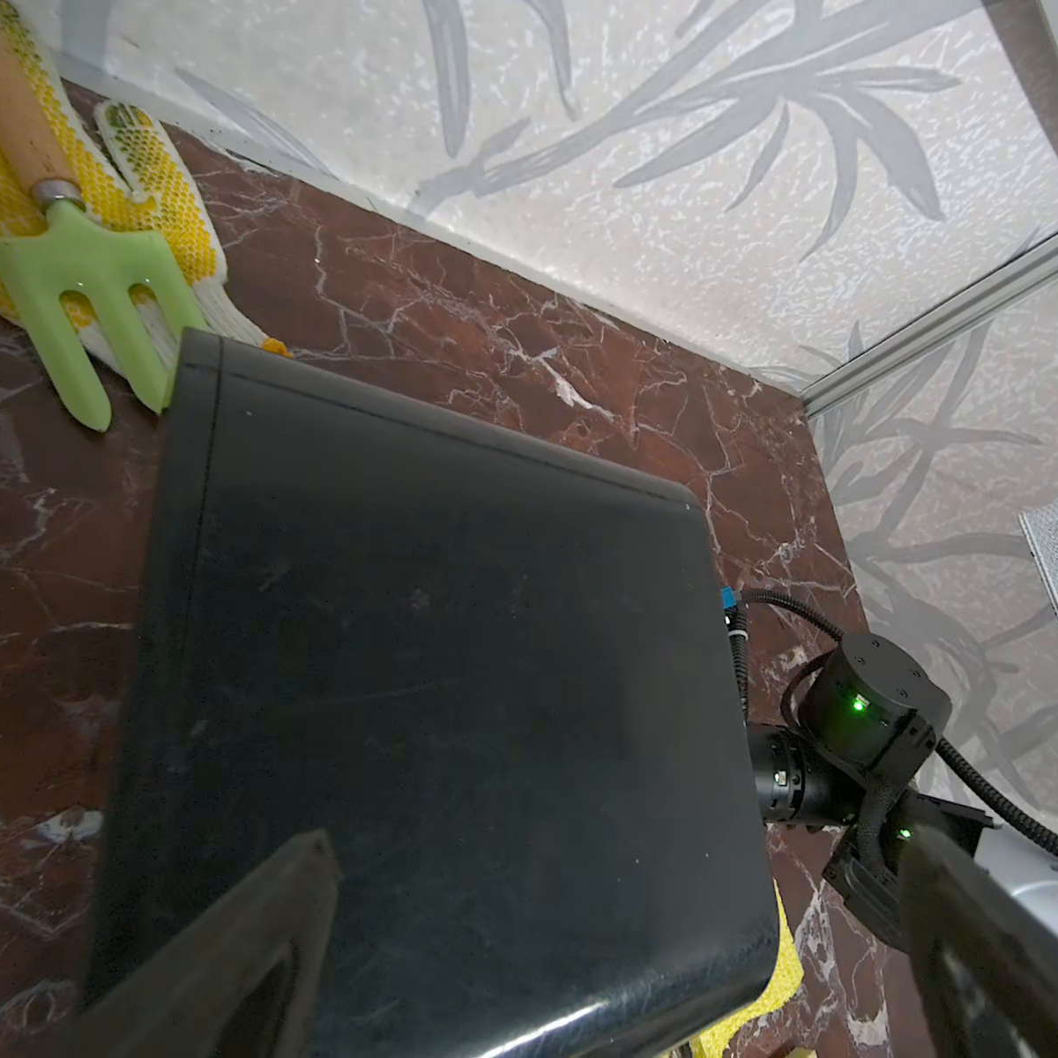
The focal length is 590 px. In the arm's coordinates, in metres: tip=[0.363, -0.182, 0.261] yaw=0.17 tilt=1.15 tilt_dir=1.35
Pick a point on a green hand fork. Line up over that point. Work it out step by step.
Green hand fork: pixel (79, 258)
Where the gripper would land: (435, 873)
Error right in the image ≈ -0.143 m
Error up in the image ≈ 0.241 m
Image right, in the arm's axes = (cos(yaw), sin(yaw)) = (cos(0.17), sin(0.17)) = (0.986, 0.169)
Image up, in the arm's axes = (-sin(yaw), cos(yaw)) = (-0.169, 0.986)
Move = error right × image right + error up × image up = -0.143 × (0.986, 0.169) + 0.241 × (-0.169, 0.986) = (-0.182, 0.213) m
Target = tip + move = (0.363, -0.182) + (-0.182, 0.213) = (0.181, 0.031) m
Length of the move = √((-0.182)² + 0.213²) = 0.280 m
Lined up before moving (within 0.02 m)? 0.280 ≥ 0.02, so no
